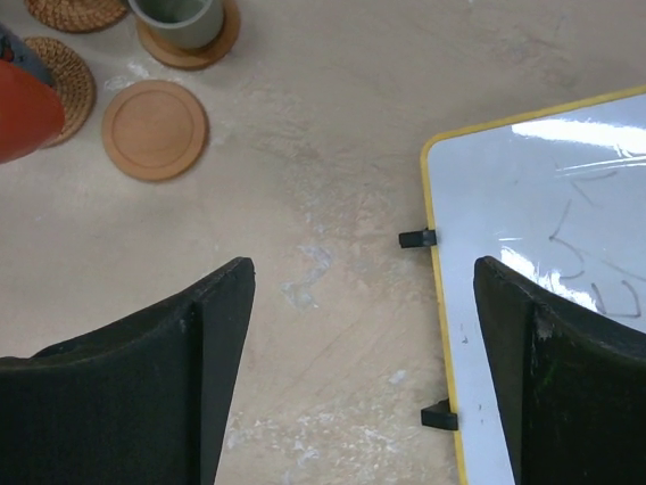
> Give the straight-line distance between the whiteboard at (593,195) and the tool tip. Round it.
23 cm
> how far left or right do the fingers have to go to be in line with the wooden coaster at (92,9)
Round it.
24 cm left
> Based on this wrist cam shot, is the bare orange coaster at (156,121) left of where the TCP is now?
yes
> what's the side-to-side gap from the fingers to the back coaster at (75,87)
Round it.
25 cm left
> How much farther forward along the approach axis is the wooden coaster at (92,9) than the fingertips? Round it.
31 cm
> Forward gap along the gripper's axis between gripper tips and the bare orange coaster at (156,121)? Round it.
23 cm
